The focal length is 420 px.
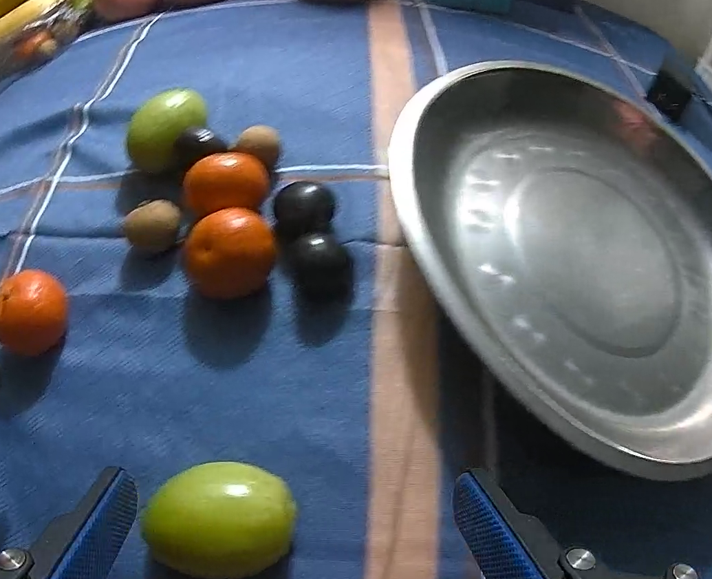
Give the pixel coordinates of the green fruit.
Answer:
(219, 520)

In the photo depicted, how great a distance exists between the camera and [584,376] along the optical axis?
16.4cm

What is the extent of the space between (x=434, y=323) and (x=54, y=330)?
6.46 inches

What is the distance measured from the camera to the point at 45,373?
152 millimetres

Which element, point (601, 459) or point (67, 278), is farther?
point (67, 278)

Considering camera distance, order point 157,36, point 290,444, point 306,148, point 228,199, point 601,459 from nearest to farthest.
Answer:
point 601,459 → point 290,444 → point 228,199 → point 306,148 → point 157,36

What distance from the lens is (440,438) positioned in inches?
5.88

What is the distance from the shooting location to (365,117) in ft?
0.743

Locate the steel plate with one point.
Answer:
[707, 446]

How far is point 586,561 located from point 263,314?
0.474ft

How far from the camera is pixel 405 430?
0.150 metres

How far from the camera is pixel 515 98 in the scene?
22.7 centimetres

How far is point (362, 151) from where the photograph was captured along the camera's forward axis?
0.703 feet

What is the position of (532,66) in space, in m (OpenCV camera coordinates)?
(0.113, -0.141, 0.221)

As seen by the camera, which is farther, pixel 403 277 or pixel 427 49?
pixel 427 49

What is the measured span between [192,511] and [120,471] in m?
0.027

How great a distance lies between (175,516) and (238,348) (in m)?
0.074

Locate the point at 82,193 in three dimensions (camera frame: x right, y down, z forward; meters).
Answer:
(-0.153, -0.062, 0.203)

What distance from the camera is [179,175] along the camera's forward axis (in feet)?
0.676
